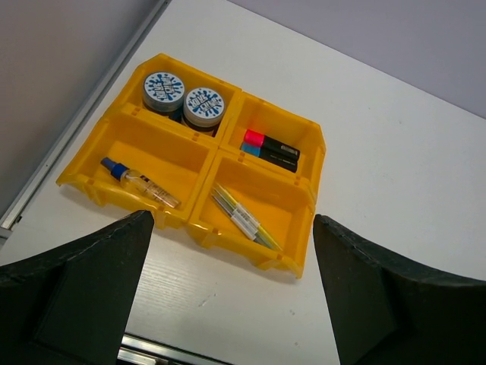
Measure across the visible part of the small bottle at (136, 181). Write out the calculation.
Physical span ~ 11.8 cm
Edge pixels: (105, 167), (179, 202)
Apparent span = sqrt((179 - 105)**2 + (202 - 167)**2) = 82 px
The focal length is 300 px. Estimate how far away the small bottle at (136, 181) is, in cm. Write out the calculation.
Distance = focal length * physical span / apparent span = 300 * 11.8 / 82 = 43.2 cm
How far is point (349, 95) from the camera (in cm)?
66.4
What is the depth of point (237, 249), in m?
0.404
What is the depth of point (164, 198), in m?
0.413
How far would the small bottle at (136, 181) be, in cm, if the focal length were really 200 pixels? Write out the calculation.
Distance = focal length * physical span / apparent span = 200 * 11.8 / 82 = 28.8 cm
